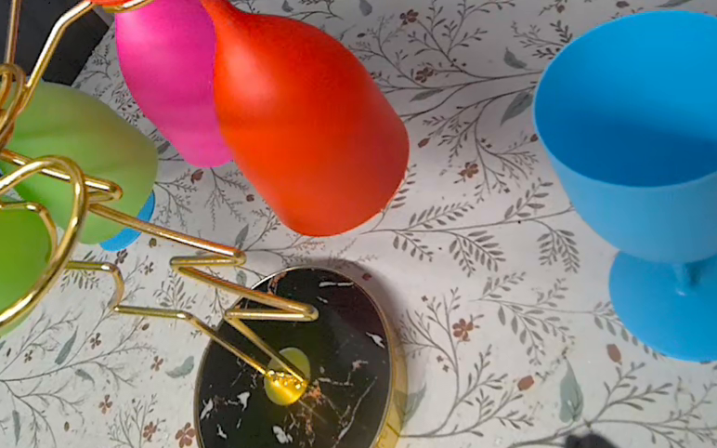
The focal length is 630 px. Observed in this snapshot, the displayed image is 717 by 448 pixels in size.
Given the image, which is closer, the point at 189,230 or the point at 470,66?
the point at 470,66

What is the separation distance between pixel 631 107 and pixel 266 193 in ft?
0.580

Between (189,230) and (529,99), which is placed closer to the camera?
(529,99)

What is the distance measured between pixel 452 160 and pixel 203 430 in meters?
0.260

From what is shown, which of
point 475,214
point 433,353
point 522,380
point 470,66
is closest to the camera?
point 522,380

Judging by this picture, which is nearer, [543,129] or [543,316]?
[543,129]

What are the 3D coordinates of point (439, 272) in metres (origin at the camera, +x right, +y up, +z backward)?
(0.052, -0.028, -0.459)

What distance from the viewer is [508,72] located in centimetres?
51.4

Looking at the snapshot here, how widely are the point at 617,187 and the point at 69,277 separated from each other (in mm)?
544

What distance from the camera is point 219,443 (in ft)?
1.459

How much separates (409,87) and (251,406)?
277mm

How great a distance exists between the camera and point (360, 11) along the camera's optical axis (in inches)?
24.65

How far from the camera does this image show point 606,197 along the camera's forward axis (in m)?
0.262

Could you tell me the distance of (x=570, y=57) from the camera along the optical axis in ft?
0.960

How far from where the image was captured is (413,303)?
0.456 m

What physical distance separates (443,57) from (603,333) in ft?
0.827

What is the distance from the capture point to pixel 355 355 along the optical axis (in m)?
0.434

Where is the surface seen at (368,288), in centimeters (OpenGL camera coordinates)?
(0.3, -4.1, -47.6)

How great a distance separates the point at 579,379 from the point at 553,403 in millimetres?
19

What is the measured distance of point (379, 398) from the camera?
0.413m

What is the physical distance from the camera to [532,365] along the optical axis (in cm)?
40.8

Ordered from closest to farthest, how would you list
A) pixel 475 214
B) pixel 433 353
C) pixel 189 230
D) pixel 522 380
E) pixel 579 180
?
pixel 579 180 → pixel 522 380 → pixel 433 353 → pixel 475 214 → pixel 189 230

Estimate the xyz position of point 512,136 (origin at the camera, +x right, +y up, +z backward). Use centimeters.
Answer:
(11.0, 6.5, -48.6)
